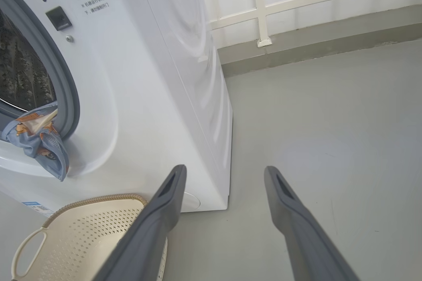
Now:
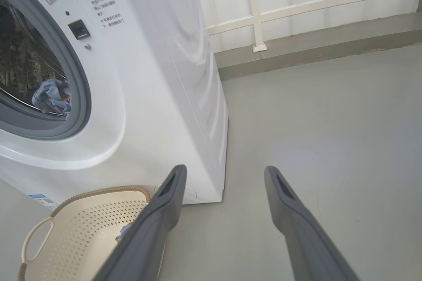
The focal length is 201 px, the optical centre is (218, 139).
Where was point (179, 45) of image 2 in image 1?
[177, 37]
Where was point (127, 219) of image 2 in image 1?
[126, 227]
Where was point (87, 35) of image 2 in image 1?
[69, 24]
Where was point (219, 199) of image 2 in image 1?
[224, 206]
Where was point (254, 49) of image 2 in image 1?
[258, 44]
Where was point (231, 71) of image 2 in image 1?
[235, 68]
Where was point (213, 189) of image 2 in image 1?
[217, 196]
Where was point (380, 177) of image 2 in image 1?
[402, 181]
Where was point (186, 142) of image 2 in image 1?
[187, 146]
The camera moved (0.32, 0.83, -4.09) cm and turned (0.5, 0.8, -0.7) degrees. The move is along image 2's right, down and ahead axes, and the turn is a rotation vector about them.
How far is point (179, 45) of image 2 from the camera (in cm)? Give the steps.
In image 1: (177, 37)
Lens distortion: small
Without the rotation = (177, 37) rotated by (-0.5, -0.8, 0.7) degrees = (175, 38)
Disparity in y = 38 - 45 = -7 px, too small to triangulate
Estimated depth: about 33.1 cm
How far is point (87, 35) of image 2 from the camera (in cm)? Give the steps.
In image 1: (69, 24)
Lens distortion: too large to triangulate
Estimated depth: about 25.5 cm
